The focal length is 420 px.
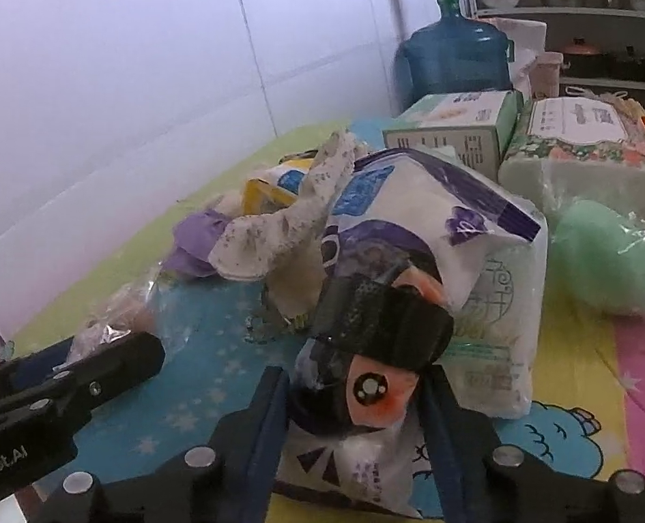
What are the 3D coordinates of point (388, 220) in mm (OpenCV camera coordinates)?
(19, -12, 120)

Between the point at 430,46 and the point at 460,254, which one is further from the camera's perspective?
the point at 430,46

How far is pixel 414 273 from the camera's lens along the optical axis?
11.0 cm

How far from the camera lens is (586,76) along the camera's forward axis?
60.16 inches

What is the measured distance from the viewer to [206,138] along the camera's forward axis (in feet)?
1.55

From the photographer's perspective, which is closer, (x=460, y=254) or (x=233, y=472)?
(x=233, y=472)

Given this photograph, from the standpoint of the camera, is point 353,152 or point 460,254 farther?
point 353,152

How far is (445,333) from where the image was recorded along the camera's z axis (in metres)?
0.12

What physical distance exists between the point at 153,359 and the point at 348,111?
69.2 cm

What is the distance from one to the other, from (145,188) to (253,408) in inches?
14.54

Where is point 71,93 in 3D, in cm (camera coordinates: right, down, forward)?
(-23.6, -15.5, 31.6)

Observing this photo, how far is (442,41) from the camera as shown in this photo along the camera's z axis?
2.877 ft

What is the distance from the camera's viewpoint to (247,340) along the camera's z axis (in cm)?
20.4

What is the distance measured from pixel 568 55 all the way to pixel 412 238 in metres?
2.01

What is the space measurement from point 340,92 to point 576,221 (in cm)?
65.7

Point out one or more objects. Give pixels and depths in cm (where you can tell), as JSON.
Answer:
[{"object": "green sponge", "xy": [607, 260], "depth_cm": 13.7}, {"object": "black band", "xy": [381, 325]}]

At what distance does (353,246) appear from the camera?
0.12 meters

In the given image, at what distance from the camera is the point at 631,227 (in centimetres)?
13.6
